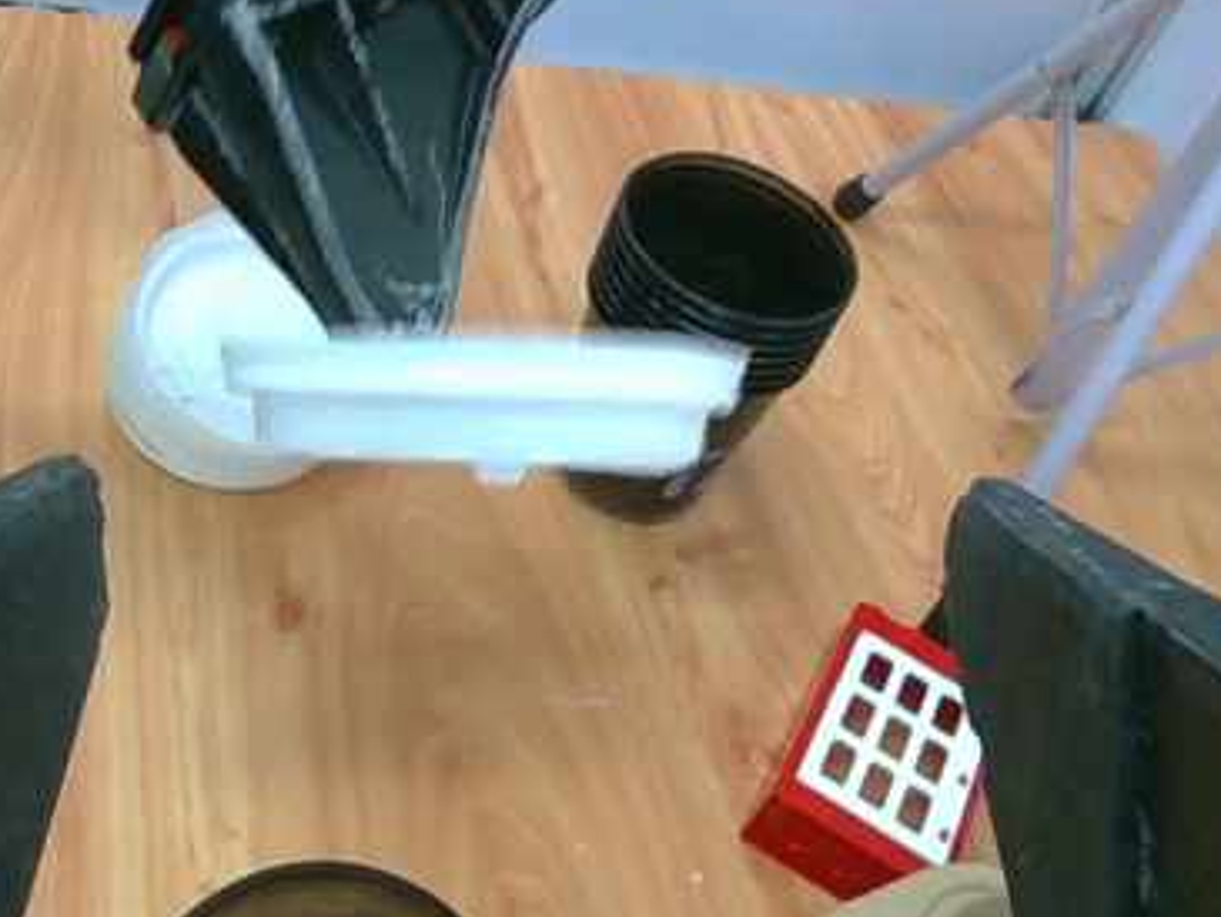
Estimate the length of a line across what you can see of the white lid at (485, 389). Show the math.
Real size ≈ 2.4 cm
Opposite edges: (485, 339), (485, 476)
Size in the image = 476 - 339 = 137 px
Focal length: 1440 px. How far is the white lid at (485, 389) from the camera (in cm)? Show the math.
Depth = focal length × real size / size in the image = 1440 × 2.4 / 137 = 25.2 cm
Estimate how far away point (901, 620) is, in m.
0.574
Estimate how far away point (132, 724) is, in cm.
44.7
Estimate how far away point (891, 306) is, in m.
0.720
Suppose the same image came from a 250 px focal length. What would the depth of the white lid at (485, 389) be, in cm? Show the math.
Depth = focal length × real size / size in the image = 250 × 2.4 / 137 = 4.4 cm
